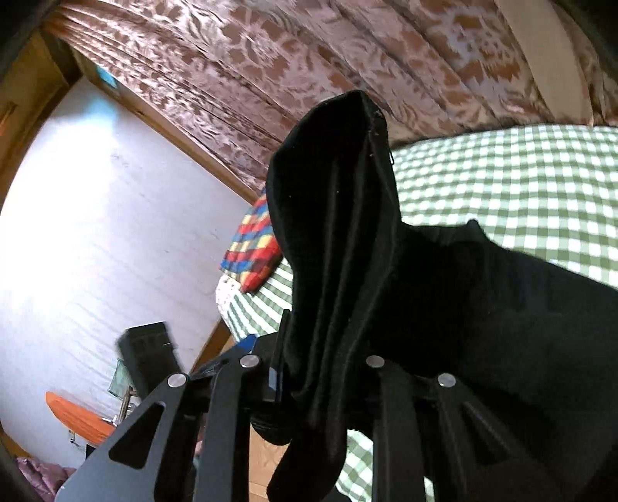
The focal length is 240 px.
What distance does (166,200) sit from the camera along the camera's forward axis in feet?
4.86

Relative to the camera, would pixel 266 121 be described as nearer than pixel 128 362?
No

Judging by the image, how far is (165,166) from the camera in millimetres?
1434

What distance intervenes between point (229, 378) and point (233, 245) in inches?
32.83

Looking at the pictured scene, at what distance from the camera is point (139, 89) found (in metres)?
0.55

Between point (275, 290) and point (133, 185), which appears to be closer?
point (275, 290)

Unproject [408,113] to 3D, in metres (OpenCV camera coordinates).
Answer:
(0.189, -0.275, 0.360)

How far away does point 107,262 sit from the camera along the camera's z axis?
126.8 centimetres

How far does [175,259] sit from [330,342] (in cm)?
178.9

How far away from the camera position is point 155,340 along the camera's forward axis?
8.81 inches

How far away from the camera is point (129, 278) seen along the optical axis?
4.511 ft

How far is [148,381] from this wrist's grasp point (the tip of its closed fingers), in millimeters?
200

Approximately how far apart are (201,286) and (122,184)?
1.02 meters

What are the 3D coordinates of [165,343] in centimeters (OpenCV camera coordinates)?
(-17.4, 10.3, 23.7)

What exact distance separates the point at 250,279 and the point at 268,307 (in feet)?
0.36

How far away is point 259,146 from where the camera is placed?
0.72m

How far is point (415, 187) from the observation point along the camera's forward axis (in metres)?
0.36

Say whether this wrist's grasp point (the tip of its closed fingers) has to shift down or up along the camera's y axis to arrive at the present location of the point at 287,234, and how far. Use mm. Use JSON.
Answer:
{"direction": "up", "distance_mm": 46}

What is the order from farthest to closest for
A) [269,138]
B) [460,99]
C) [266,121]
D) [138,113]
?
1. [138,113]
2. [269,138]
3. [266,121]
4. [460,99]

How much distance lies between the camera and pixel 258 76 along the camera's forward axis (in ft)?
1.31

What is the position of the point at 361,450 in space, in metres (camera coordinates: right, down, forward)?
(0.056, 0.203, 0.185)

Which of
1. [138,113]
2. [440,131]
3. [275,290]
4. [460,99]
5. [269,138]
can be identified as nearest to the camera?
[460,99]

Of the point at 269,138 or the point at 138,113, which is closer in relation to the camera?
the point at 269,138

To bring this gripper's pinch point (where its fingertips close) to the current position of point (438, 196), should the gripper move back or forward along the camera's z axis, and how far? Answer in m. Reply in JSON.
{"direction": "forward", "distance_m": 0.181}

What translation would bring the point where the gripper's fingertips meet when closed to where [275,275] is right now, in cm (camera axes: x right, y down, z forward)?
(-7.9, 0.2, 42.8)

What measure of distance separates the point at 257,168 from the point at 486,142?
29.98 inches
